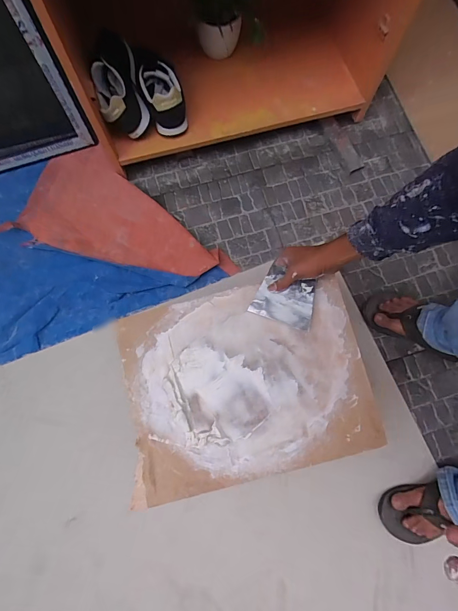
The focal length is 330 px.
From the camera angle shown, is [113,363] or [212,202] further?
[212,202]

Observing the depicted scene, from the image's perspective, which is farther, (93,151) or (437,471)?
(93,151)

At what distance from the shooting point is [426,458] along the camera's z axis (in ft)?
2.44

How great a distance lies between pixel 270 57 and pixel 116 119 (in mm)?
439

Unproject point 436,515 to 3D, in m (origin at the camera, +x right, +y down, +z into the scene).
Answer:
(0.422, 0.428, 0.667)

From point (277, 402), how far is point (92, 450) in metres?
0.47

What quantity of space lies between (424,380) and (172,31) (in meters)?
1.13

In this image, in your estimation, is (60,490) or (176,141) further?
(176,141)

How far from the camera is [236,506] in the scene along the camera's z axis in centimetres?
74.0

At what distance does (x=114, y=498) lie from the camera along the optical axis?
28.76 inches

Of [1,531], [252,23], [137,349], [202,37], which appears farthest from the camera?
[202,37]

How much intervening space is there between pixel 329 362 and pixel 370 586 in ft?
1.66

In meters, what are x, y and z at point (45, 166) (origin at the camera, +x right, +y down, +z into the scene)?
(-0.514, -0.391, 0.919)

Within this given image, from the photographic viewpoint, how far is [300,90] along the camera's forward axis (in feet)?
3.04

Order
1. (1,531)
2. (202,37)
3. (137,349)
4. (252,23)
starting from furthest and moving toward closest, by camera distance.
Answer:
(202,37), (252,23), (1,531), (137,349)

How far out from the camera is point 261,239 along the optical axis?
0.87m

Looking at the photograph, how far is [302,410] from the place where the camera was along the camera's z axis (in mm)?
561

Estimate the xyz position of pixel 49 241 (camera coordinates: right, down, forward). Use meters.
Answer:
(-0.456, -0.164, 0.835)

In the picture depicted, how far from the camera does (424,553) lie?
0.67 meters

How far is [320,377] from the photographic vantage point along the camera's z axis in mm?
565

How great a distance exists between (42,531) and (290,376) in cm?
61.7

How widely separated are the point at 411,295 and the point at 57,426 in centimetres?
91.9

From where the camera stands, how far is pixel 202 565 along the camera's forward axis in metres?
0.70
